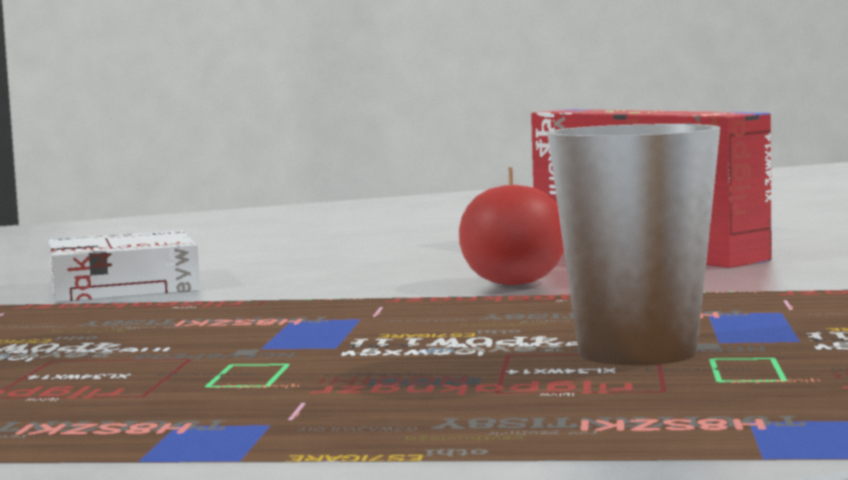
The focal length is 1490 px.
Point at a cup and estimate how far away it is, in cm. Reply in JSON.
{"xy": [635, 236], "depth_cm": 60.7}
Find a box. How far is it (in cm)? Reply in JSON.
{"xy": [123, 265], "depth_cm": 84.6}
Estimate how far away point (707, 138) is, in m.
0.610
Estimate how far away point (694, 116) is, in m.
0.875
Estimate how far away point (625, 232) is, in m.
0.607
